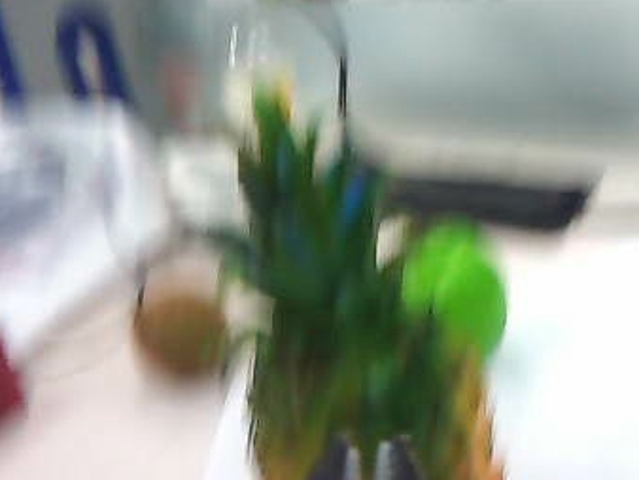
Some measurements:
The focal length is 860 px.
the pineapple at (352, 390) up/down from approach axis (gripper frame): 163 mm down
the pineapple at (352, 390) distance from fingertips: 221 mm
